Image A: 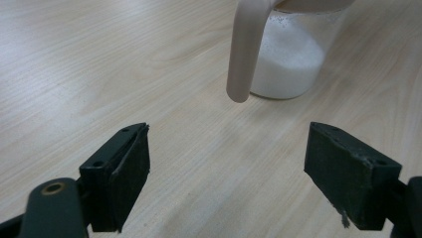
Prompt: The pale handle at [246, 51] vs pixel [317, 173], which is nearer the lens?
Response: Should be pixel [317, 173].

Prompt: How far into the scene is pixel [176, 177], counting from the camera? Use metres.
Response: About 0.144 meters from the camera.

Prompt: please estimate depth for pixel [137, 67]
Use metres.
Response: It's roughly 0.219 meters from the lens.

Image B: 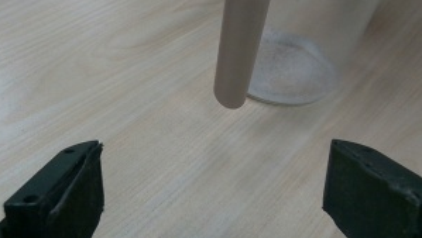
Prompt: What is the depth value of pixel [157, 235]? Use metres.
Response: It's roughly 0.133 meters from the lens.

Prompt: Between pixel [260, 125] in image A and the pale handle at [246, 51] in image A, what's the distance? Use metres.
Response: That's roughly 0.067 meters.

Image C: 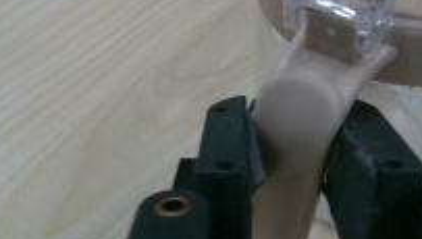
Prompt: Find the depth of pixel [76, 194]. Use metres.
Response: It's about 0.179 meters away.

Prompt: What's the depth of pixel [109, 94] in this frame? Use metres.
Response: Depth: 0.211 meters.

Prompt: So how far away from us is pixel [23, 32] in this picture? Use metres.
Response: Depth: 0.244 meters.

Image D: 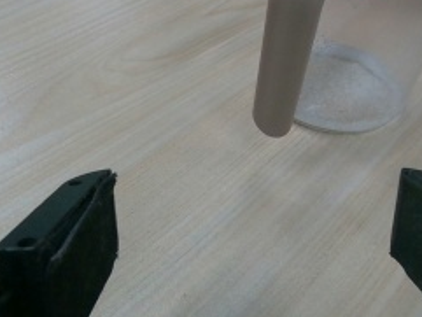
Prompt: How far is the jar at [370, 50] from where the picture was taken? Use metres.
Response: I'd estimate 0.152 meters.

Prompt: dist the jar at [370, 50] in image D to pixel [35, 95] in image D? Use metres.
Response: I'd say 0.170 meters.

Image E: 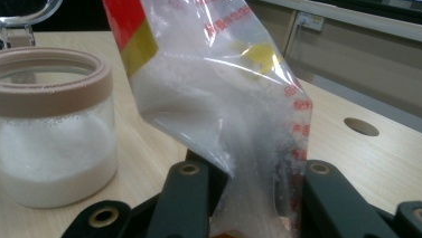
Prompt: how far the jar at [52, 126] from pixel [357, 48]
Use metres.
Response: 1.561 meters

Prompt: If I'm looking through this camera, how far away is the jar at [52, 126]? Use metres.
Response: That's 0.145 meters.

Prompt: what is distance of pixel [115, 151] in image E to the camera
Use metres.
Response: 0.212 meters or so.

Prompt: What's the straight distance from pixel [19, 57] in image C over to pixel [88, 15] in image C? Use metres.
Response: I get 0.043 meters.

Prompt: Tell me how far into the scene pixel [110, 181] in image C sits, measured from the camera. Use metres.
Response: Approximately 0.181 meters.

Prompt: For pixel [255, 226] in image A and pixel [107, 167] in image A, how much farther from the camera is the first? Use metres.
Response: The gap is 0.059 meters.

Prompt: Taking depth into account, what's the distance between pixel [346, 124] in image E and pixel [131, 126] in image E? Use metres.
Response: Just about 0.312 meters.

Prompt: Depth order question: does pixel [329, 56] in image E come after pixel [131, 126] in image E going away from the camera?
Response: yes

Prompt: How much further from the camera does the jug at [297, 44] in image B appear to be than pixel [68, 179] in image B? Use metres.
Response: About 0.087 meters.

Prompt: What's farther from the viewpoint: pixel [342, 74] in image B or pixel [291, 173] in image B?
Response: Pixel [342, 74] in image B, by depth.

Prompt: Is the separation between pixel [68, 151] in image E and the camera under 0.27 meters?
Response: yes

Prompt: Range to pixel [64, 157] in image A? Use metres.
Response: Looks like 0.153 meters.

